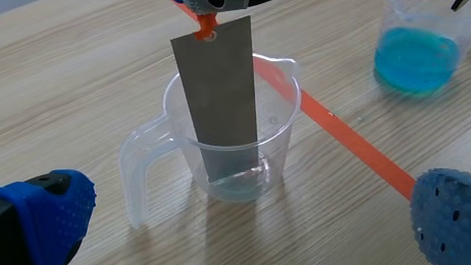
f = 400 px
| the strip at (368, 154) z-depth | 34.7 cm |
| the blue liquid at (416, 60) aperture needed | 7.2 cm |
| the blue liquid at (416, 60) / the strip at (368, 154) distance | 10.0 cm |
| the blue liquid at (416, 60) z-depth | 36.0 cm |
